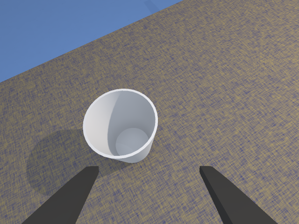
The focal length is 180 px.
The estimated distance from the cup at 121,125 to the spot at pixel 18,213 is 20.3 centimeters.
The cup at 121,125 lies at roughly 30.2 centimeters from the camera.
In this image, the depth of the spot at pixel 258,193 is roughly 26.7 centimeters.
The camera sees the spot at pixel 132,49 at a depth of 40.6 centimeters.
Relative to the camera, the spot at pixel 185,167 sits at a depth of 29.0 centimeters.
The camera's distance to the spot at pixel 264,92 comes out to 34.0 centimeters.
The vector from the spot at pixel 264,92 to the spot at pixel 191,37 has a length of 19.3 centimeters.
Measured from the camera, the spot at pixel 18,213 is 27.5 centimeters away.
